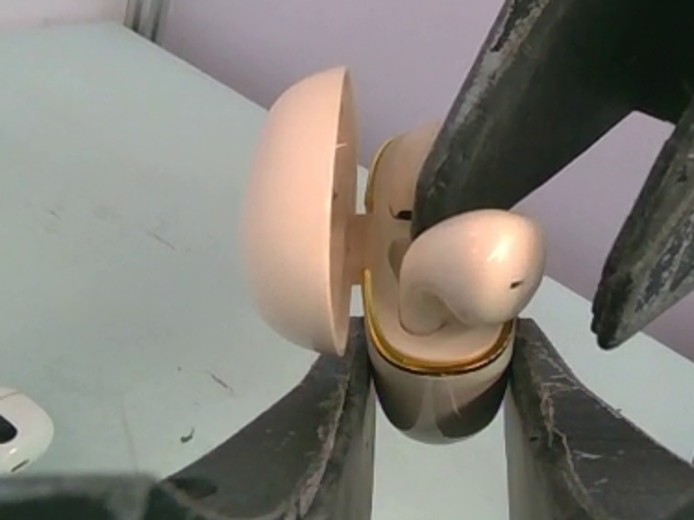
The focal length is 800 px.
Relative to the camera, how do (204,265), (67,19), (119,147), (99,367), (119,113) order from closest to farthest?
1. (99,367)
2. (204,265)
3. (119,147)
4. (119,113)
5. (67,19)

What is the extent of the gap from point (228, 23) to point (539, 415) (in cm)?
82.4

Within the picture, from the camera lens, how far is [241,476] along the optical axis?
0.265 feet

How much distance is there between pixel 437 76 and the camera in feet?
2.45

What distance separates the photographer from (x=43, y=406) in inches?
17.16

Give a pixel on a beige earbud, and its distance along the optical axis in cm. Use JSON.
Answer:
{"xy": [469, 280], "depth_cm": 9.6}

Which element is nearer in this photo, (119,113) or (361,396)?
(361,396)

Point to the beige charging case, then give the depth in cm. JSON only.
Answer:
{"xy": [441, 402], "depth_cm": 11.2}

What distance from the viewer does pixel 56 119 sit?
674mm

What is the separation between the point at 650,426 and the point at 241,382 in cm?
29.5

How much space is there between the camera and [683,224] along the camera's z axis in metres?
0.10

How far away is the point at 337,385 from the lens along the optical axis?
0.359 feet

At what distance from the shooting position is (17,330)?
475mm

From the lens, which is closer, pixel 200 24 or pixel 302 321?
pixel 302 321

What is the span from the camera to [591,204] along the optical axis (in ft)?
2.30

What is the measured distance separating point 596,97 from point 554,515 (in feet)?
0.26

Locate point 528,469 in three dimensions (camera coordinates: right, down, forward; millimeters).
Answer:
(23, 26, 96)

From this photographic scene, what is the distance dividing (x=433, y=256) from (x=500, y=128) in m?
0.02

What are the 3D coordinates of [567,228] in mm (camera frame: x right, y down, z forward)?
(206, -29, 721)
